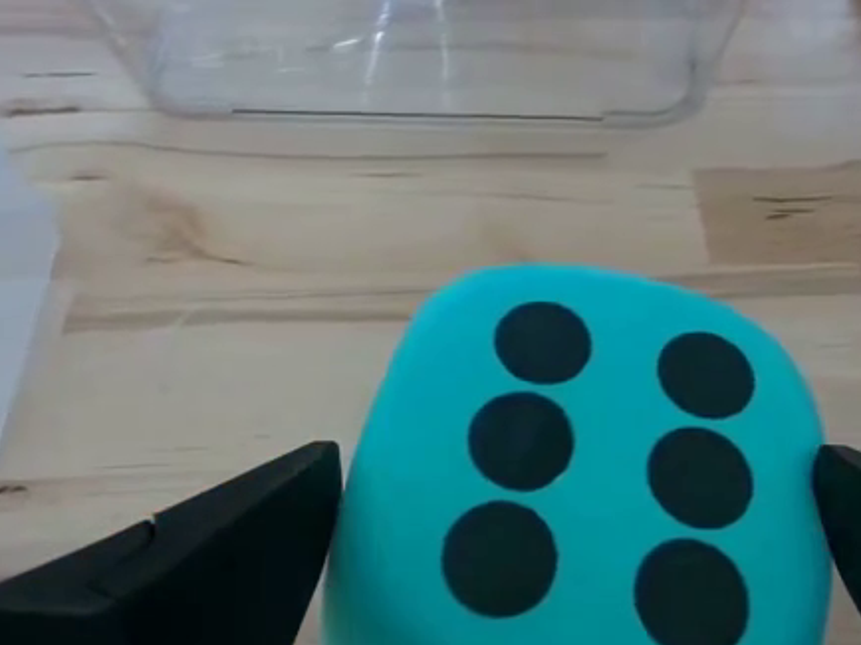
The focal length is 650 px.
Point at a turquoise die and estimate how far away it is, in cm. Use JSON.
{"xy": [580, 572], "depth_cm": 9.5}
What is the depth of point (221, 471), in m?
0.188
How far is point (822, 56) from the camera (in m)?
0.269
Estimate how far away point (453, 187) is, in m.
0.236
